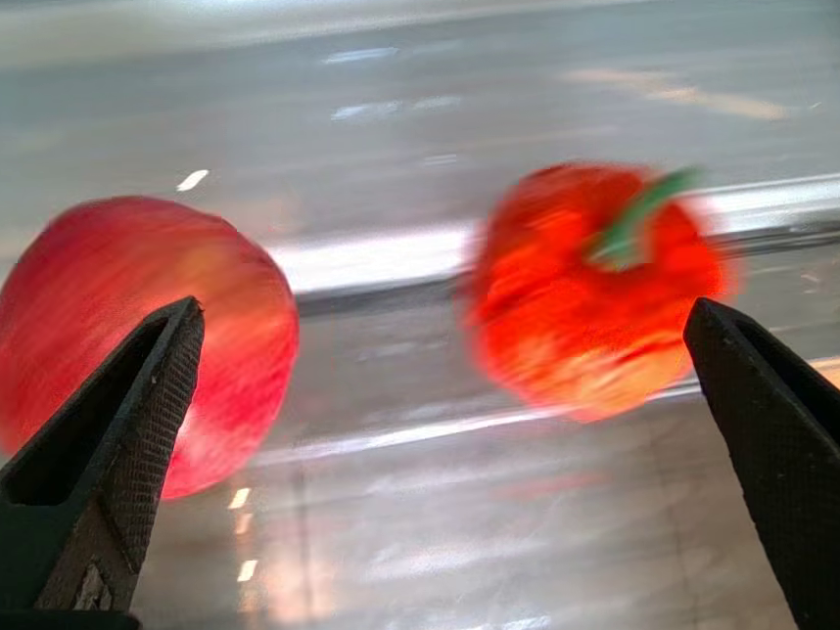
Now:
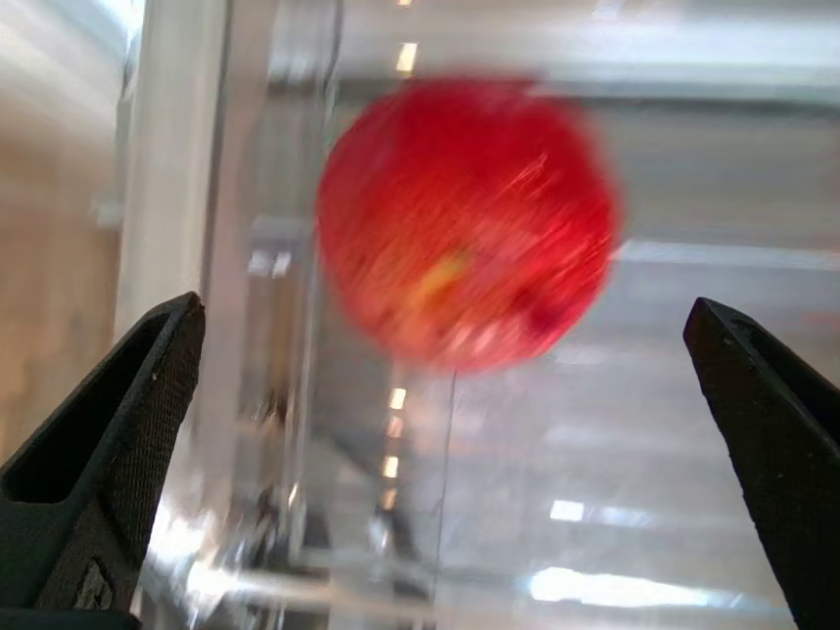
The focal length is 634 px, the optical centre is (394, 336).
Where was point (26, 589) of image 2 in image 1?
on the gripper
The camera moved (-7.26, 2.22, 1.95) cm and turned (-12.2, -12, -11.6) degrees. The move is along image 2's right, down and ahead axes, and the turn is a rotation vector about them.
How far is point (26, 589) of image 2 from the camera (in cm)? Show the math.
Match in image 1: it moves with the camera, so can't triangulate
Depth ≈ 6.5 cm
